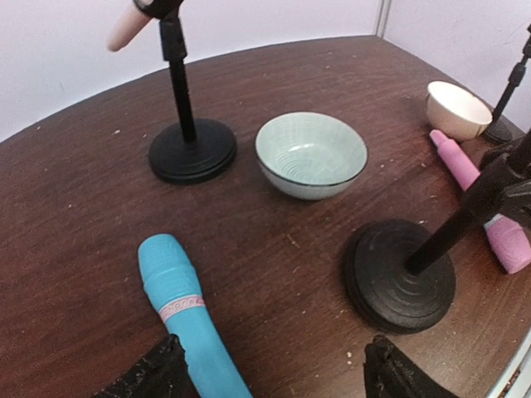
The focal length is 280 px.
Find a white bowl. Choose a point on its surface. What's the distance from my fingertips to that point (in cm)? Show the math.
Where the fingertips would meet: pixel (275, 352), depth ≈ 9.3 cm
White bowl: pixel (312, 155), depth ≈ 30.8 cm
Ahead = object depth − fingertip depth = 30.8 − 9.3 = 21.5 cm
Right of the fingertips ≈ 4.3 cm
Down from the fingertips ≈ -11.1 cm
Total distance = √(ahead² + right² + down²) = √(21.5² + 4.3² + (-11.1)²) = 24.6 cm
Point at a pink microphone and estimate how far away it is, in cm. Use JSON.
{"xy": [509, 244], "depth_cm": 22.6}
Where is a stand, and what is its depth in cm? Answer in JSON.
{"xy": [192, 151], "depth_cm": 31.3}
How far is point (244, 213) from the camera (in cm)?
28.5
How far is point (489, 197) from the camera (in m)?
0.12
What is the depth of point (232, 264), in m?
0.25
